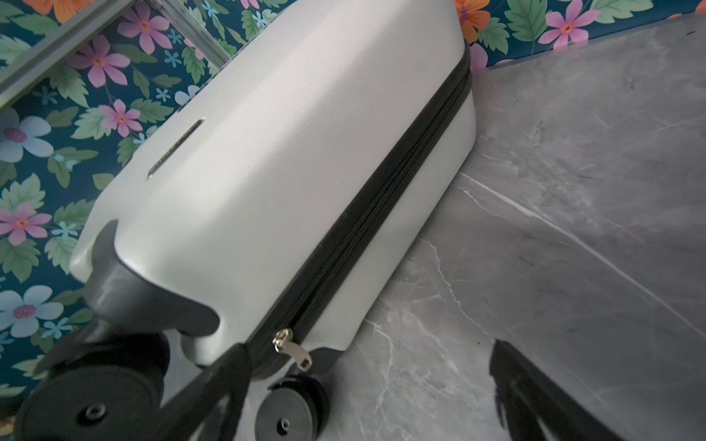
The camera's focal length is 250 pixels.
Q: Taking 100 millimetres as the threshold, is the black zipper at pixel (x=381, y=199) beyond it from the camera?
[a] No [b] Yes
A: [b] Yes
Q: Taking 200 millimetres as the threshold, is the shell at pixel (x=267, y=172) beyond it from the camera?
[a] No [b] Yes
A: [a] No
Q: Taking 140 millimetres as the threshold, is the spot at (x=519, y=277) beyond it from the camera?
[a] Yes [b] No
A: [a] Yes
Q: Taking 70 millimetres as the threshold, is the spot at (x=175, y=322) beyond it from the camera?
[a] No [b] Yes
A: [b] Yes
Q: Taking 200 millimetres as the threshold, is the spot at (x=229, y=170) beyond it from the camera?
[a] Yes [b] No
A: [b] No
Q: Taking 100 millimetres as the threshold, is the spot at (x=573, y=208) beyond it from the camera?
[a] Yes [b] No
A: [a] Yes
